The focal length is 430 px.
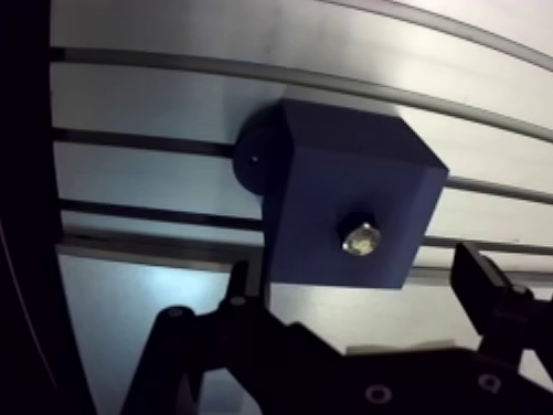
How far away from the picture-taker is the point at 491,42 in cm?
22.7

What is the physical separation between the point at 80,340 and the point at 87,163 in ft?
0.508

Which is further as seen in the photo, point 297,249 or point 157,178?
point 157,178

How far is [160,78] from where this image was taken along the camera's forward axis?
22.2cm

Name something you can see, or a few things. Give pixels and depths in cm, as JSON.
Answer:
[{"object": "blue block", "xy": [316, 177], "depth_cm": 18.2}, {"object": "bolt", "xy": [360, 237], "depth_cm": 19.3}, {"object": "table", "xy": [155, 51], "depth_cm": 21.2}]

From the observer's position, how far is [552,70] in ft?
0.777

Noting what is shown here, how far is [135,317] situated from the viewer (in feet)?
0.974

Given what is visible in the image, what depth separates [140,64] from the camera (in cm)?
22.1

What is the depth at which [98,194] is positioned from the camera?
10.06 inches

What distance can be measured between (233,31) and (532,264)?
1.012 ft

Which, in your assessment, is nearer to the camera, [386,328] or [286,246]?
[286,246]

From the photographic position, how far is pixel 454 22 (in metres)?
0.220

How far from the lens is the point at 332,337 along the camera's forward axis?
32.7cm

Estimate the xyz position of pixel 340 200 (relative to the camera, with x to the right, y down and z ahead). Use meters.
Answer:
(0.029, -0.003, 0.189)

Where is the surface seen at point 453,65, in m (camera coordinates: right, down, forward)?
(0.105, -0.085, 0.228)

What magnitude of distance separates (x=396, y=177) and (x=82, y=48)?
0.611 feet

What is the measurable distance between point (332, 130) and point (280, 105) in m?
0.042

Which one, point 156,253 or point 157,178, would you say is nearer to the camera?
point 157,178
